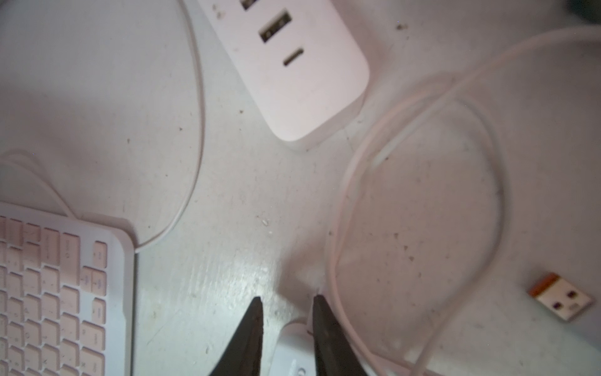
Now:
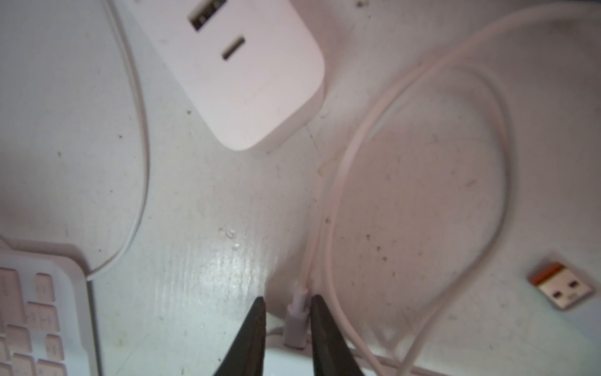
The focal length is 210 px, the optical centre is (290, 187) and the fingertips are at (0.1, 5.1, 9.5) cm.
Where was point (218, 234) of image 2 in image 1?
[254, 221]
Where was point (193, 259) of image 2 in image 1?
[230, 242]
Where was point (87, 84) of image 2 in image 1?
[160, 84]
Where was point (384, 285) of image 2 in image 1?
[408, 285]
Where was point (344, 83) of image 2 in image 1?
[381, 93]
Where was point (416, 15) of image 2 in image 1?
[452, 38]
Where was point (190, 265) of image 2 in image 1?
[226, 248]
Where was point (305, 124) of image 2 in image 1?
[343, 127]
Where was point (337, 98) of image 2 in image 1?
[374, 106]
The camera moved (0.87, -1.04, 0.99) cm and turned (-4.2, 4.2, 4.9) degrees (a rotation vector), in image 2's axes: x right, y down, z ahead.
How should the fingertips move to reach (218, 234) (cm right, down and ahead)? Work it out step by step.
Match in image 1: (254, 221)
Lens distortion: small
Corrected for the turn = (254, 221) rotated by (4.2, -4.2, -4.9) degrees = (241, 209)
Shift in y = 209 − 234 = -25 px
Pixels from centre = 209 − 187 = 22 px
Depth = (focal length × move down − pixels from centre × move ahead) / shift = (210 × (-1.04) − 22 × 0.99) / (-25) = (-218.4 − 21.78) / (-25) = -240.18 / (-25) = 9.6 cm
Right of the camera = (x − centre x) × depth / focal length = (218 − 290) × 9.6 / 210 = -3.3 cm
Down from the camera = (y − centre y) × depth / focal length = (234 − 187) × 9.6 / 210 = 2.1 cm
From the fingertips = (right, down, depth) − fingertips = (-3.3, 2.1, 9.6) − (0.1, 5.1, 9.5) = (-3.4, -3.0, 0.1) cm
Would closing now pinch that exact spot? no
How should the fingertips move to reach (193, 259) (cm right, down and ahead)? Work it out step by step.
Match in image 1: (230, 242)
Lens distortion: small
Corrected for the turn = (230, 242) rotated by (4.2, -4.2, -4.9) degrees = (219, 232)
Shift in y = 232 − 259 = -27 px
Pixels from centre = 232 − 187 = 45 px
Depth = (focal length × move down − pixels from centre × move ahead) / shift = (210 × (-1.04) − 45 × 0.99) / (-27) = (-218.4 − 44.55) / (-27) = -262.95 / (-27) = 9.7 cm
Right of the camera ≈ -4.5 cm
Down from the camera ≈ 3.1 cm
From the fingertips = (right, down, depth) − fingertips = (-4.5, 3.1, 9.7) − (0.1, 5.1, 9.5) = (-4.6, -2.0, 0.2) cm
Would closing now pinch that exact spot? maybe
